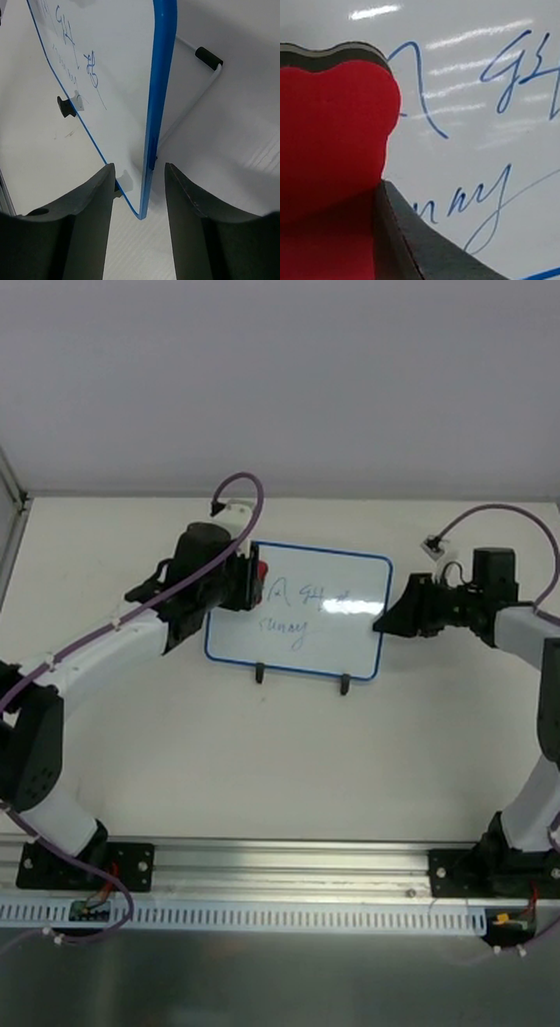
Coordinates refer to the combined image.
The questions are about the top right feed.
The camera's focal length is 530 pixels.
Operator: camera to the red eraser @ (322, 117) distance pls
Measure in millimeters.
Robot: 128 millimeters
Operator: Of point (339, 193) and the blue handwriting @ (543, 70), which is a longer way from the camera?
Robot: the blue handwriting @ (543, 70)
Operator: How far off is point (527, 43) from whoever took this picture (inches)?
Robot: 8.7 inches
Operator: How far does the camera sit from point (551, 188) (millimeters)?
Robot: 263 millimeters
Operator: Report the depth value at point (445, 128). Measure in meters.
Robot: 0.225 meters
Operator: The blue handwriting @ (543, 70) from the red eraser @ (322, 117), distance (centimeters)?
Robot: 12.7 centimeters
